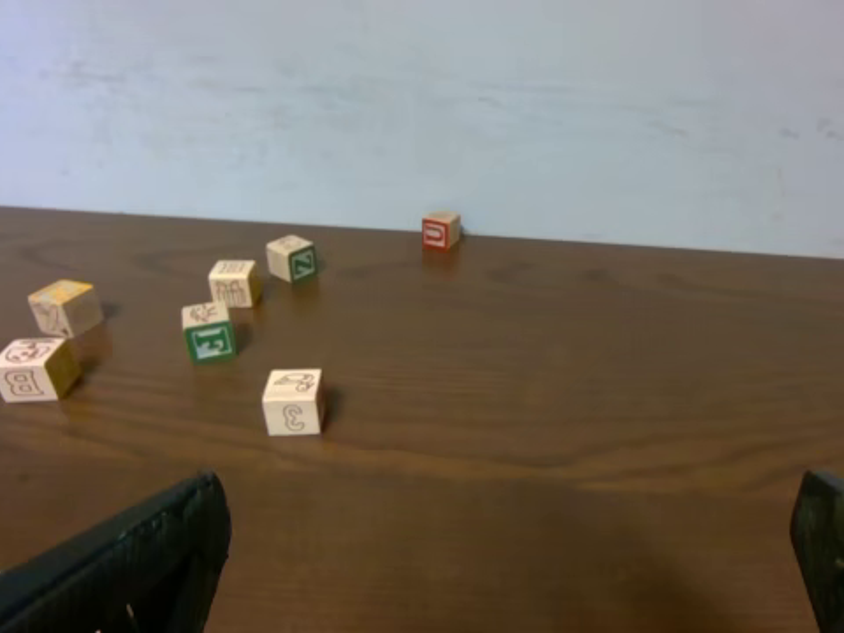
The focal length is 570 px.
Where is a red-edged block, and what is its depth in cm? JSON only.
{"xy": [442, 222], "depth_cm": 56.0}
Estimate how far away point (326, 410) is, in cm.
36.3
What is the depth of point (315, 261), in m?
0.515
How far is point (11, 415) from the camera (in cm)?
34.1
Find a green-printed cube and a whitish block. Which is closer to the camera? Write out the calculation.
Green-printed cube: pixel (208, 326), depth ≈ 38.7 cm
Whitish block: pixel (292, 389), depth ≈ 33.4 cm
Compare the depths: 33.4 < 38.7
Closer: whitish block
